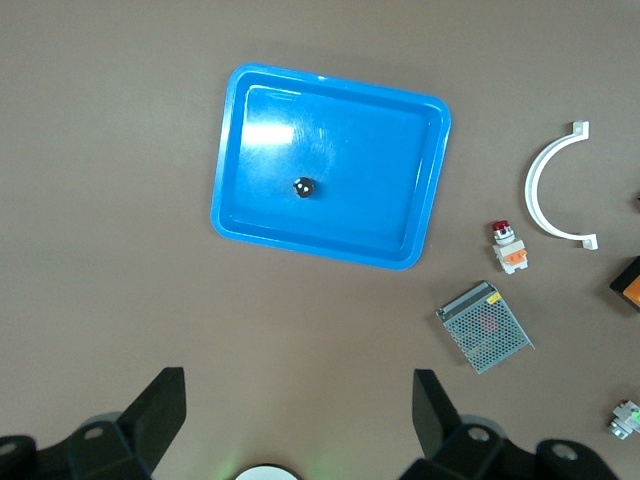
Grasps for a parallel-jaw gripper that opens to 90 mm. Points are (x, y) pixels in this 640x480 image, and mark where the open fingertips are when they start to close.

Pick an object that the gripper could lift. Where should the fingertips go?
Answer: [[296, 173], [313, 200]]

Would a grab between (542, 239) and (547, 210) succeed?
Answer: Yes

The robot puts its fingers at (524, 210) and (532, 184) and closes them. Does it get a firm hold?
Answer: No

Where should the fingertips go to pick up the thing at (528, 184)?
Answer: [[516, 196], [538, 193]]

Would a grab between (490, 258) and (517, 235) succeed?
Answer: Yes

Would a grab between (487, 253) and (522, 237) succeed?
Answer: Yes

